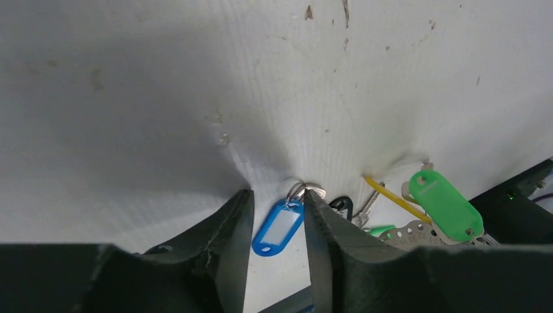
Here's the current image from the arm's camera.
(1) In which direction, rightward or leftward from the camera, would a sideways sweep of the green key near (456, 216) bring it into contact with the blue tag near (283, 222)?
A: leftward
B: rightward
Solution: A
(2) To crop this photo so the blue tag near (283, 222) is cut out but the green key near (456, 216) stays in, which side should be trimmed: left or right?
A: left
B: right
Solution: A
